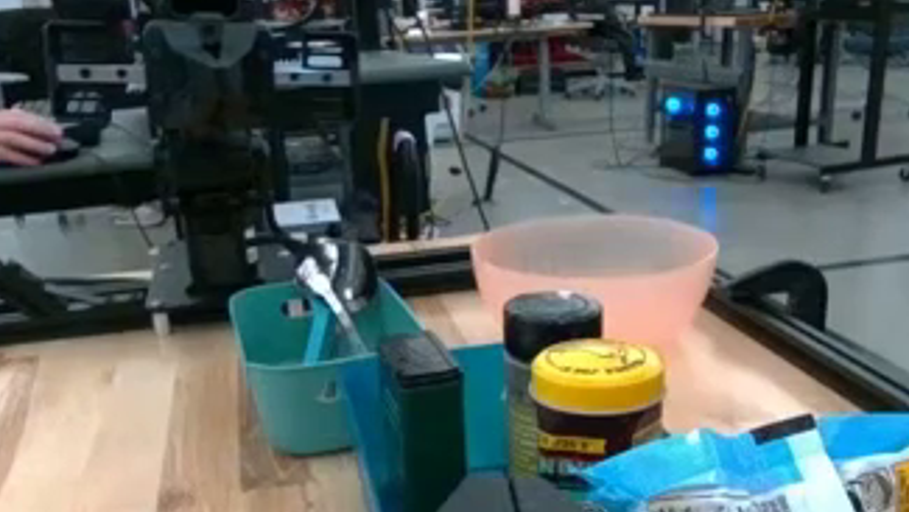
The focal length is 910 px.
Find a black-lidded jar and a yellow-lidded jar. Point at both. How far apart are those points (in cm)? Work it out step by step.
Black-lidded jar: pixel (552, 317), depth ≈ 39.4 cm
Yellow-lidded jar: pixel (597, 379), depth ≈ 31.9 cm
Offset across the image ≈ 2.6 cm
Depth offset = 39.4 − 31.9 = 7.5 cm
Total distance = √(offset across the image² + depth offset²) = √(2.6² + 7.5²) = 7.9 cm
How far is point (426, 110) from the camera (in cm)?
128.8
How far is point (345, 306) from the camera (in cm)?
58.8
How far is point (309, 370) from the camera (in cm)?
48.5
